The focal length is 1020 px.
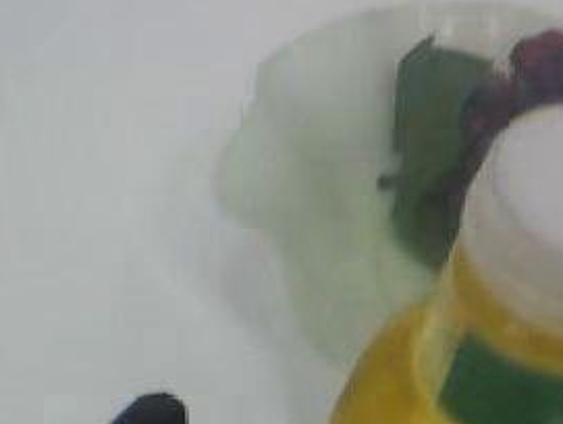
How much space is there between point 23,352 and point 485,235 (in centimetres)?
23.8

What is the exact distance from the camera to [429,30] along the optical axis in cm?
43.7

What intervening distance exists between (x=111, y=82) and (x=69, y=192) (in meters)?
0.069

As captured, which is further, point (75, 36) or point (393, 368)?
point (75, 36)

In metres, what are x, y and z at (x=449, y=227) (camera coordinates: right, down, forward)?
(0.067, 0.006, 0.401)

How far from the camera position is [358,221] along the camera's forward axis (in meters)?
0.429

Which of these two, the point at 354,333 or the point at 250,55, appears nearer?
the point at 354,333

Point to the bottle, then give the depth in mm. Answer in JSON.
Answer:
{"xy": [491, 418], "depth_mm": 196}

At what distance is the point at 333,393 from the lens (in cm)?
37.0

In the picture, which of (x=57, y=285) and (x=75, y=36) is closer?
(x=57, y=285)

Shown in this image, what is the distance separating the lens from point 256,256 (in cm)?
40.8

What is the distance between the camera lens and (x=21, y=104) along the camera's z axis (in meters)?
0.454

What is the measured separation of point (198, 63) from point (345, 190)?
0.103m

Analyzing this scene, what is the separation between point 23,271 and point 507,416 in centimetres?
24.6

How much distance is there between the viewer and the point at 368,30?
423mm

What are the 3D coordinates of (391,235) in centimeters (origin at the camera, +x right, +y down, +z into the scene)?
(4.6, 1.0, 42.4)

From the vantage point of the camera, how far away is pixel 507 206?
0.549 feet

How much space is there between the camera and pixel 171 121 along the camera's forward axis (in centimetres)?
45.6
